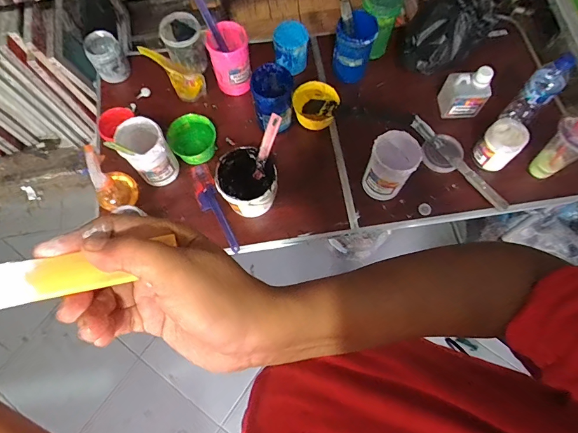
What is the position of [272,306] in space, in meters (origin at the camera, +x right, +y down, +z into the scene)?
(-0.010, 0.052, 0.215)

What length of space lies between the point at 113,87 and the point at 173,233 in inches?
36.30

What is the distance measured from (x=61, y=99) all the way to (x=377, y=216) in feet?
3.86

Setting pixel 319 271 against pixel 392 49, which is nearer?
pixel 392 49

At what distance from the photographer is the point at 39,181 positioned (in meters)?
1.56

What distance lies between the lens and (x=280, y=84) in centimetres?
85.2

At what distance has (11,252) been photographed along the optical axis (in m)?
1.56

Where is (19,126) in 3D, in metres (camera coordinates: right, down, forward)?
(-1.066, -0.356, 1.471)

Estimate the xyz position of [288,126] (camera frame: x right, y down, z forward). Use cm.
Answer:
(-0.2, -22.2, 91.6)

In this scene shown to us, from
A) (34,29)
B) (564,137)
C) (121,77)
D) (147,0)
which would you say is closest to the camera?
(564,137)

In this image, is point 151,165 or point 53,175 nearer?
point 151,165

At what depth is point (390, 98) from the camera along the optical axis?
1166mm

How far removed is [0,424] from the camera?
0.901 ft

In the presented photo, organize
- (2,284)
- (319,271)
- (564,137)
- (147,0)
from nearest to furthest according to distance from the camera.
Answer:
(2,284), (564,137), (319,271), (147,0)

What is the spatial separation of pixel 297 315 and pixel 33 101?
4.824 ft

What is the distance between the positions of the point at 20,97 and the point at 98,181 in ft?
2.60

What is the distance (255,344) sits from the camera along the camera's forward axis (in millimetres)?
210

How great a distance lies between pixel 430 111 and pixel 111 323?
100.1 cm

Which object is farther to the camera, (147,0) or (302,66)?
(147,0)

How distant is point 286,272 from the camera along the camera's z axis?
153.4 cm

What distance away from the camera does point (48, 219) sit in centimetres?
161.2

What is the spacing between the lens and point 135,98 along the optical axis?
38.74 inches

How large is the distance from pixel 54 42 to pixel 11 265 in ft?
4.28
